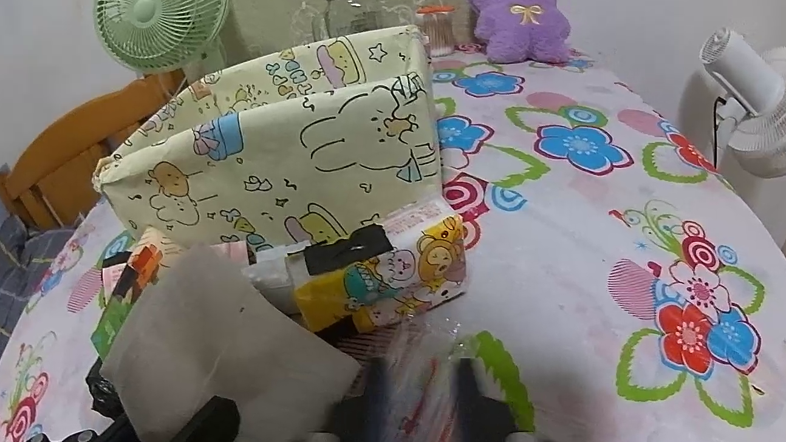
Q1. In the camera's view, should the gripper head left or right to get from the yellow cartoon tissue pack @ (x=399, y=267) to the purple plush?
A1. Right

Q2. Which side of the purple plush, right or left as the camera sees it, would you poke so that it slides farther from the yellow cartoon tissue pack?
A2. Left

Q3. Suppose the image is mirrored top-to-bottom; is the yellow cartoon tissue pack then positioned higher in it than the purple plush?
A3. Yes

Q4. To focus on the purple plush instead of the yellow cartoon tissue pack, should a photographer set the lens nearer or farther?
A4. Farther

